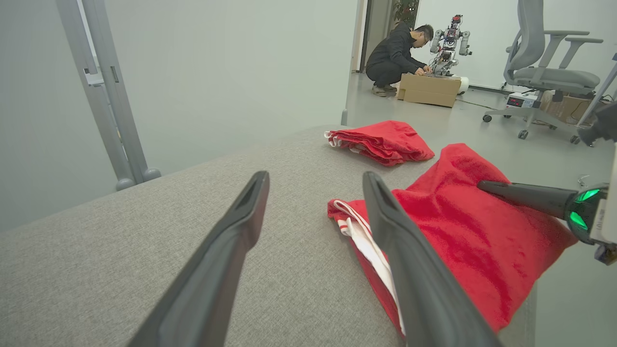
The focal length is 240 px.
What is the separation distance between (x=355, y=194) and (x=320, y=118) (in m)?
0.877

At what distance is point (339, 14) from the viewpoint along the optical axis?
1.041 meters

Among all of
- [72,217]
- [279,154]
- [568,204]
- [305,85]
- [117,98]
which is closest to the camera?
[568,204]

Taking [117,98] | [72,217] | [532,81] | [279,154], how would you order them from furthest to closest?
[532,81]
[117,98]
[279,154]
[72,217]

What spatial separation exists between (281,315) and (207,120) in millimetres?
666

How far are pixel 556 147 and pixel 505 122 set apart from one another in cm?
60.9

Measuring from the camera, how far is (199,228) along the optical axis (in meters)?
0.256

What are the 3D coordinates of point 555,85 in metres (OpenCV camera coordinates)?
(1.950, -0.622, 1.762)

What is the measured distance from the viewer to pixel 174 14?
56.6 cm

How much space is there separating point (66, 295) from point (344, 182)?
32.6 centimetres

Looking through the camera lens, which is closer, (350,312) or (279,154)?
(350,312)

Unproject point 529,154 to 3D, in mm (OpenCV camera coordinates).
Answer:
(1621, -63, 1666)

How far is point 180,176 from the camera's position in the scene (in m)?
0.381

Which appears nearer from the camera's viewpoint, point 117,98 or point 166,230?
point 166,230

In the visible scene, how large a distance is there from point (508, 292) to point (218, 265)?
0.763ft

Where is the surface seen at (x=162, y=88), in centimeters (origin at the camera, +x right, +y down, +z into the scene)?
(-38.2, -19.5, 59.9)

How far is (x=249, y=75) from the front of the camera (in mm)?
788

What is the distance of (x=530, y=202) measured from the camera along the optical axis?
22.8 cm

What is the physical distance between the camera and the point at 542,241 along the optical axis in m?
0.215

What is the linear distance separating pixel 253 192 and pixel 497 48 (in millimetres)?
4359

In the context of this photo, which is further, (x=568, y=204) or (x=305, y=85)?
(x=305, y=85)

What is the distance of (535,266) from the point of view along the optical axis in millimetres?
199

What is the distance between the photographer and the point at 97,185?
1.790 ft
